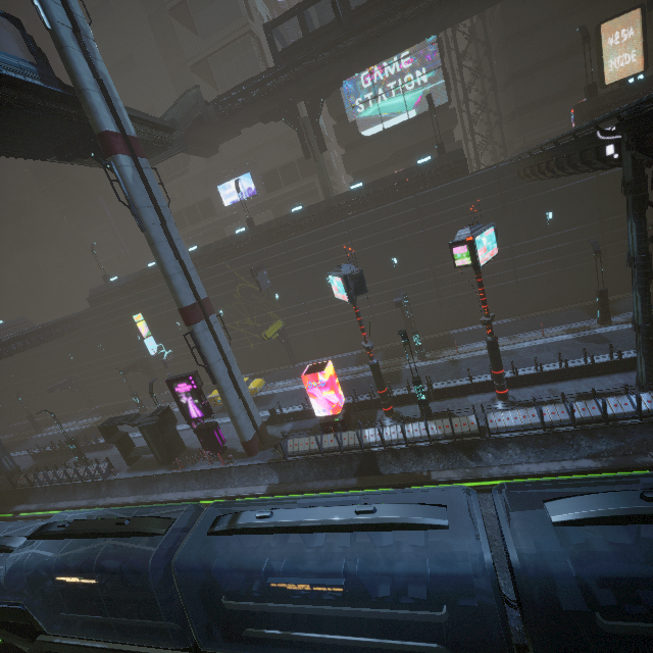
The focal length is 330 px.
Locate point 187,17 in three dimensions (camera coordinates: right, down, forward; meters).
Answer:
(-16.69, -36.99, 39.12)

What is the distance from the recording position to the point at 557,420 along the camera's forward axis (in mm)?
14945

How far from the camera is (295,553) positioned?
947 centimetres

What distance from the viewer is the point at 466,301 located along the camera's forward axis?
27828 millimetres

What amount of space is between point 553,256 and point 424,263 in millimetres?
9473

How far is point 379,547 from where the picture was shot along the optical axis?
8492 mm

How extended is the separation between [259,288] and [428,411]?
17711 mm

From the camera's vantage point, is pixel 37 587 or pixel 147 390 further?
pixel 147 390

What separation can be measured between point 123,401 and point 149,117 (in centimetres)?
3400

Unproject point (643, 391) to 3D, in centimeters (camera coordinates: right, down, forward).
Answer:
(1473, 301, 1518)

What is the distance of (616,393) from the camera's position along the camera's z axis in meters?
15.7

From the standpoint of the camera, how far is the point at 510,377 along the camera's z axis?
1845 cm

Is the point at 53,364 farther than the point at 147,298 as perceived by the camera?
Yes

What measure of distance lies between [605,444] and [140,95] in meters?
58.6

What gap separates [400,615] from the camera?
7.00m

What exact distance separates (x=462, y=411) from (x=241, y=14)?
48561 millimetres

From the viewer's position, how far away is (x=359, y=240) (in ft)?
92.1

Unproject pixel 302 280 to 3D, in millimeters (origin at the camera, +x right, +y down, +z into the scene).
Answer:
(-2259, -4374, 30766)

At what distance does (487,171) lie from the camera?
24.2m

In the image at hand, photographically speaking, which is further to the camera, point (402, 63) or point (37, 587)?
point (402, 63)

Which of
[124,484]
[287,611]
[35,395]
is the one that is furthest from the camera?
[35,395]

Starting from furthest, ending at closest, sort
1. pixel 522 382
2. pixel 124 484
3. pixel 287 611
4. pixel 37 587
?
pixel 124 484 → pixel 522 382 → pixel 37 587 → pixel 287 611

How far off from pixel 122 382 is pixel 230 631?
3821 cm
